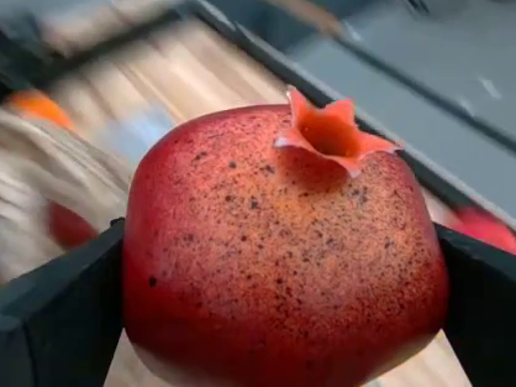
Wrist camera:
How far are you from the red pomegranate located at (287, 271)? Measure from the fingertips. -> Something like 3.5 cm.
